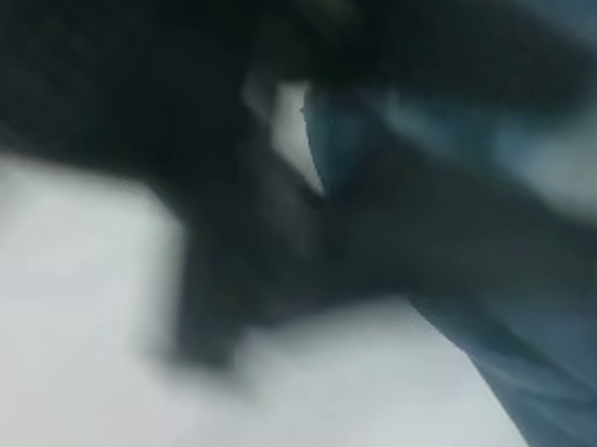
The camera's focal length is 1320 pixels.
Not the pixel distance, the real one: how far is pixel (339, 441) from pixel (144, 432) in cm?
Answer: 10.6 cm.
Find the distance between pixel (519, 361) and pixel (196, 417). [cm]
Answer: 15.8 cm.
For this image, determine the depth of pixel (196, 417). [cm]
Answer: 50.3 cm.
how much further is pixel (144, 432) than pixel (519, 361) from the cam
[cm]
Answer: 13.4 cm.
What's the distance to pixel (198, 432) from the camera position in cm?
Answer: 49.8 cm.
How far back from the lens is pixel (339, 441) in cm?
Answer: 44.4 cm.
